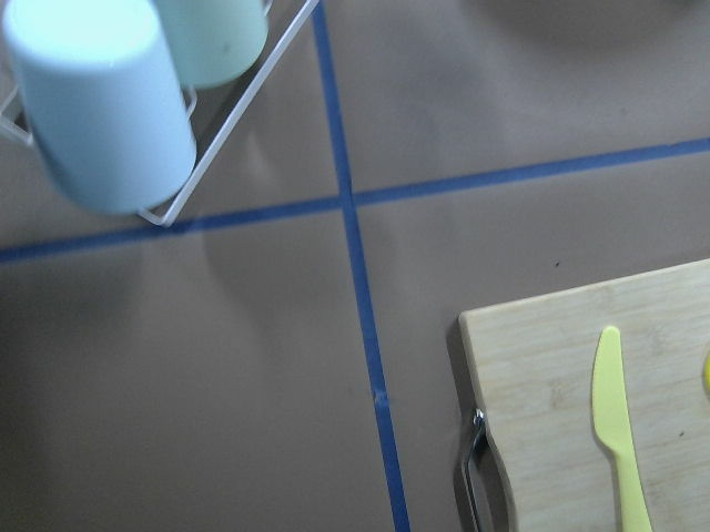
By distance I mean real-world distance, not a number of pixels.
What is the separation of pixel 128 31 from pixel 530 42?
0.921ft

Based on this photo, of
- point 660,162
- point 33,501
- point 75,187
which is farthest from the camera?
point 660,162

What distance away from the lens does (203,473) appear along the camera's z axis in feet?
1.09

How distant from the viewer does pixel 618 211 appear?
0.36 metres

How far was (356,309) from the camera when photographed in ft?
1.14

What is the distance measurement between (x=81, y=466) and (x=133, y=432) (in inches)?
1.51

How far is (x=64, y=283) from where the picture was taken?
34.3 centimetres

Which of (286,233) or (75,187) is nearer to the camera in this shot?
(75,187)

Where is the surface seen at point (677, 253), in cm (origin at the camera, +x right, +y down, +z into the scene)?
(22.5, -1.1, 36.0)

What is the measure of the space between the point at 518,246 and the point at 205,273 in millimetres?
214

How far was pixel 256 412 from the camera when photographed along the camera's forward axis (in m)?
0.34

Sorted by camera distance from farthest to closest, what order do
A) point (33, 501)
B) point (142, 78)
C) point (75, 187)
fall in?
point (33, 501)
point (75, 187)
point (142, 78)

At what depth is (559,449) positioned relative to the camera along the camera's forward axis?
12.88 inches

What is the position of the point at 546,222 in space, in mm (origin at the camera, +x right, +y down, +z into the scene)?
(133, -33, 359)

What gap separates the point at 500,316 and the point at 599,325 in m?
0.07

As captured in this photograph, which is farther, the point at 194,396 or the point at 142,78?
the point at 194,396

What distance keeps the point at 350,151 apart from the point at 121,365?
8.26 inches

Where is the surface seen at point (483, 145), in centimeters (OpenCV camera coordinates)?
(9.0, -8.7, 36.4)

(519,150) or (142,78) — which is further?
(519,150)

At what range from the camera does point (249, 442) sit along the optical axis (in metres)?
0.34

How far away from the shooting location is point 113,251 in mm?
346

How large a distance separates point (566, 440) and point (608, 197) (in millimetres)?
169

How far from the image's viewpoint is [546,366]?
33.3cm
